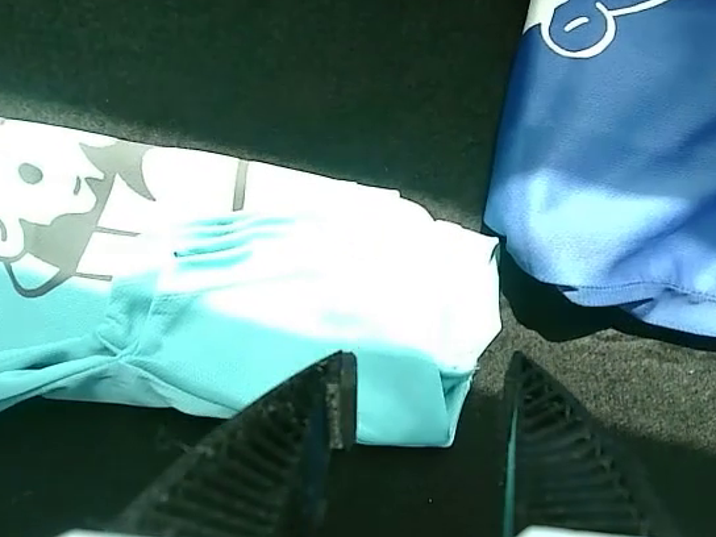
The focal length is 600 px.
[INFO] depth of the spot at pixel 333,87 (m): 0.27
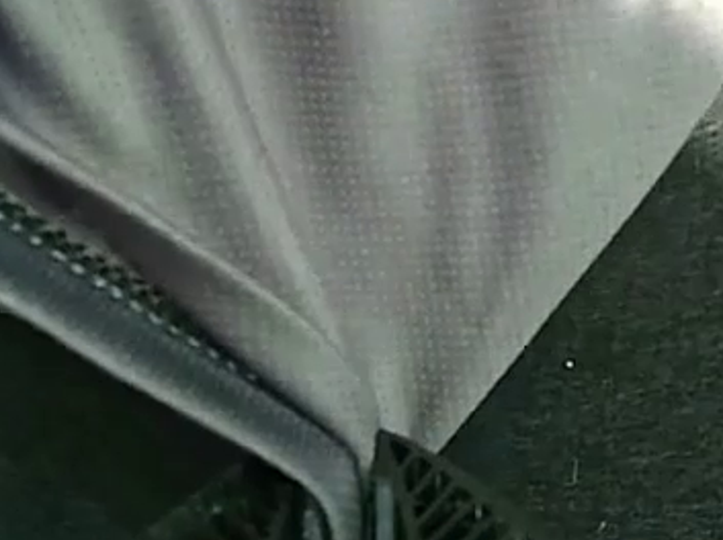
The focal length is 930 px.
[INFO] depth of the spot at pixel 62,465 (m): 0.16
